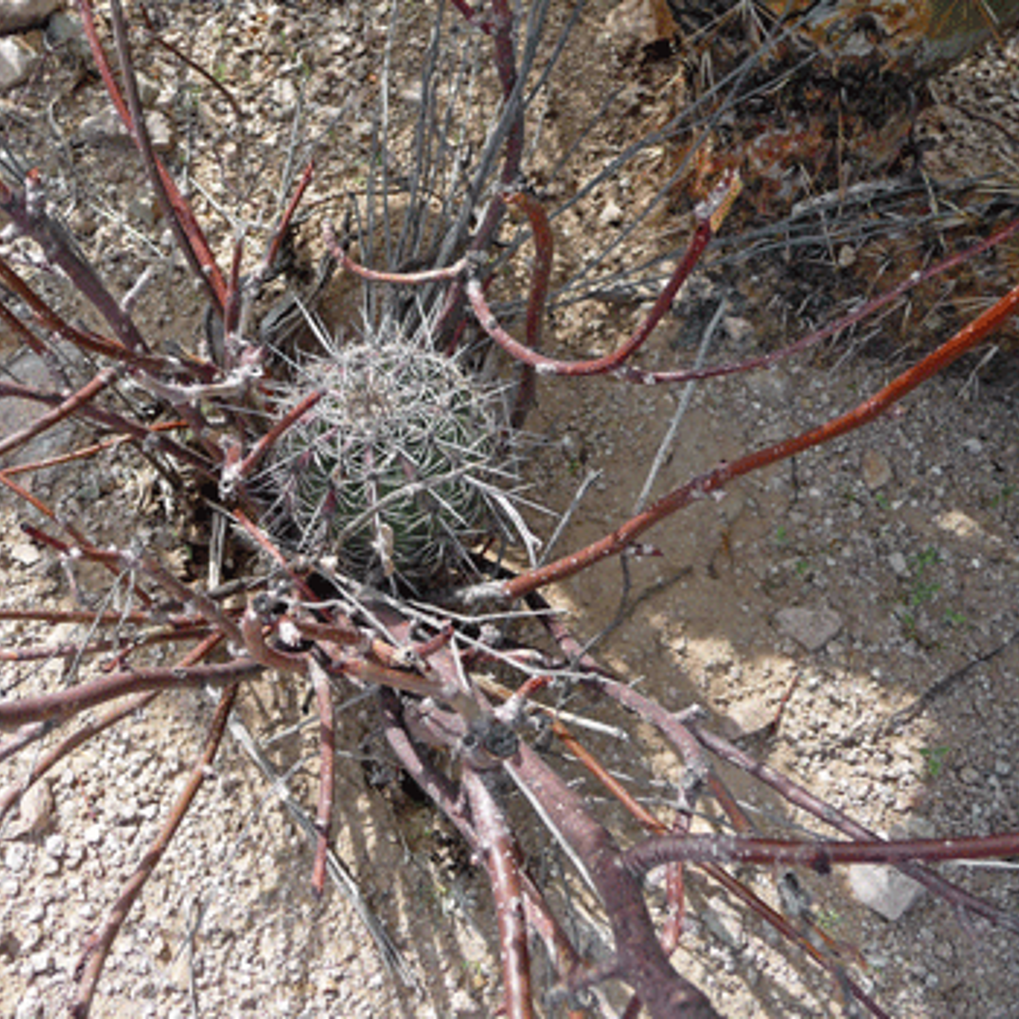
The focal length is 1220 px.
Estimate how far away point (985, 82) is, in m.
1.046
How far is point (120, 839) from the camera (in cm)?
76.6
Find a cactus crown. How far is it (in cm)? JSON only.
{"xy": [388, 458], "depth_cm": 70.7}
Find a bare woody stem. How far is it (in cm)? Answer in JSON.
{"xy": [39, 397], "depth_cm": 67.4}
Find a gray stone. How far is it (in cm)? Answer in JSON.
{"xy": [1, 411], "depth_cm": 86.8}
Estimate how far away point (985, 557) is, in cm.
90.7
